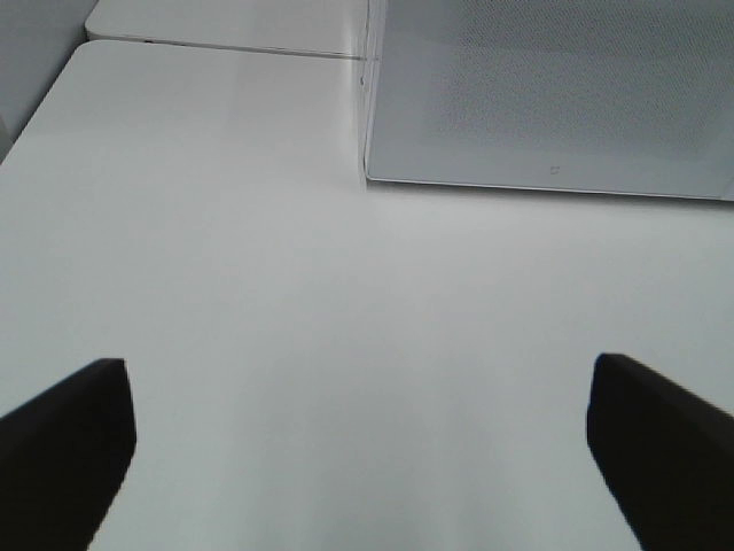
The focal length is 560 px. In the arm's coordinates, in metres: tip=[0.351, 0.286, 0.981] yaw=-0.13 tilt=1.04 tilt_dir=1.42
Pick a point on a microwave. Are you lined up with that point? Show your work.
Microwave: at (551, 98)
Where the gripper would land, going straight down: below the image
Error right in the image ≈ 0.159 m
Error up in the image ≈ 0.327 m
Image right, in the arm's axes = (cos(yaw), sin(yaw)) = (cos(-0.13), sin(-0.13)) = (0.992, -0.130)
Image up, in the arm's axes = (-sin(yaw), cos(yaw)) = (0.130, 0.992)
Move = error right × image right + error up × image up = 0.159 × (0.992, -0.130) + 0.327 × (0.130, 0.992) = (0.200, 0.304) m
Goal = tip + move = (0.351, 0.286) + (0.200, 0.304) = (0.551, 0.590) m
Distance to move = √(0.200² + 0.304²) = 0.364 m
Lined up (within 0.02 m)? 0.364 ≥ 0.02, so no
